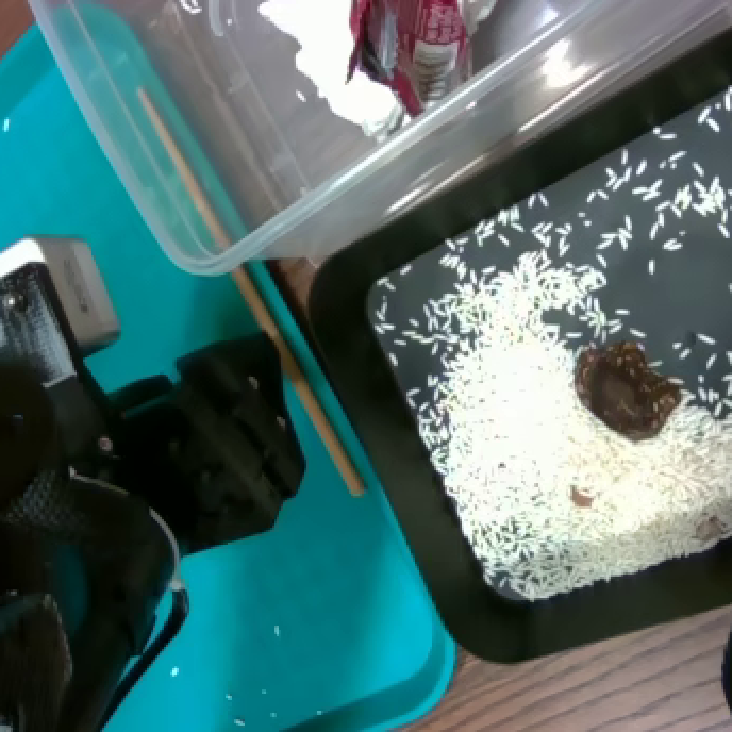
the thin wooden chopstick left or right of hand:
Left.
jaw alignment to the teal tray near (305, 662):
4.7 cm left, 21.7 cm down.
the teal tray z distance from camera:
36.5 cm.
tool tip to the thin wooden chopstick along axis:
21.9 cm.
